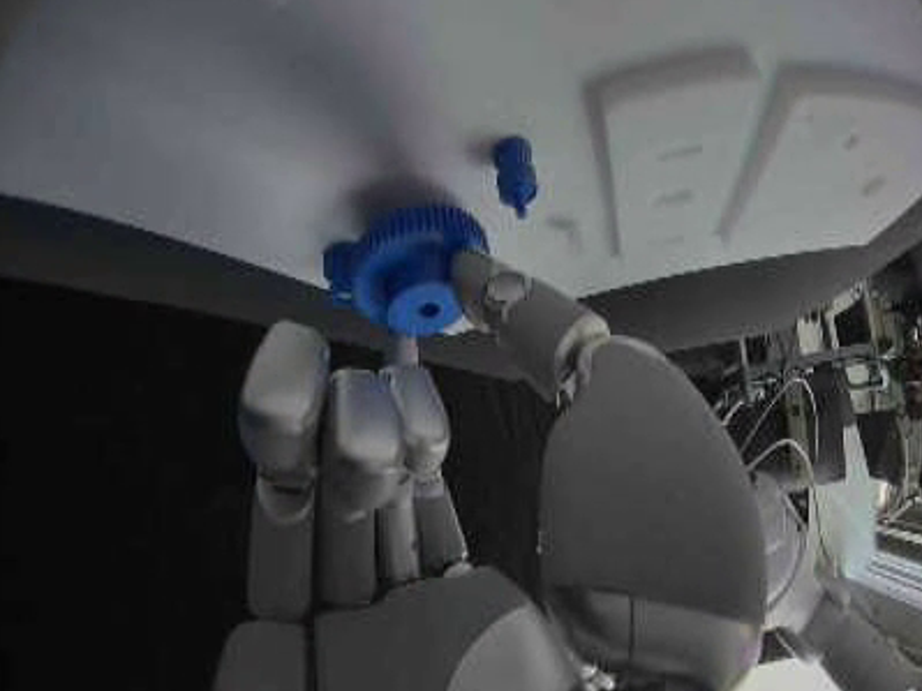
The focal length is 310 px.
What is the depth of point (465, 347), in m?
0.389
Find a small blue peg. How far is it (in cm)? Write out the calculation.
Location: (516, 174)
Edge pixels: (507, 138), (525, 216)
Size in the image = sqrt((525 - 507)^2 + (216 - 138)^2) = 80 px
Physical size ≈ 2.3 cm
Distance from the camera = focal length * physical size / size in the image = 310 * 2.3 / 80 = 8.9 cm
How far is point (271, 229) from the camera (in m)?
0.114
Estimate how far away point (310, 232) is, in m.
0.124
